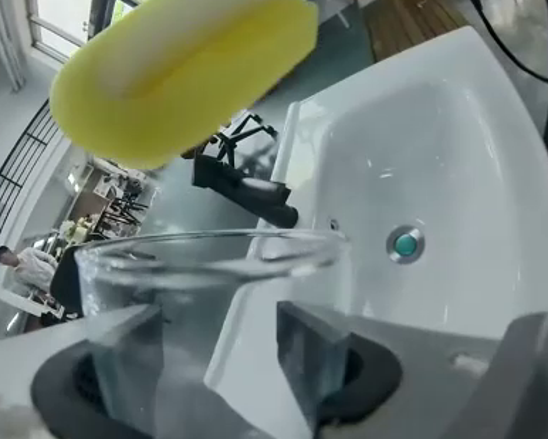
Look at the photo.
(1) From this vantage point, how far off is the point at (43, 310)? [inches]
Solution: 118.8 inches.
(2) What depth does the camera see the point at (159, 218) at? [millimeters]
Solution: 2545 millimeters.
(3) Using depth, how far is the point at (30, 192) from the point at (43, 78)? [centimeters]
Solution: 289.9 centimeters.
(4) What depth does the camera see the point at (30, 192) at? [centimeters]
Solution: 282.5 centimeters.
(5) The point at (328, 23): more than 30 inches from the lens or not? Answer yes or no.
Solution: Yes.
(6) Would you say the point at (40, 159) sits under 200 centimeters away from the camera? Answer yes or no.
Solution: No.
